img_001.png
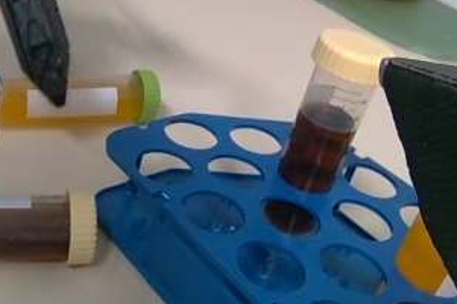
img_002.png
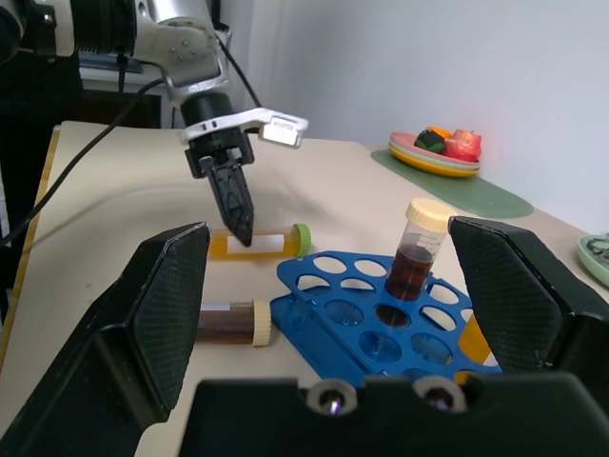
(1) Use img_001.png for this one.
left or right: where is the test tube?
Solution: Right
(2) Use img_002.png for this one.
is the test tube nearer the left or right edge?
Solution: Right
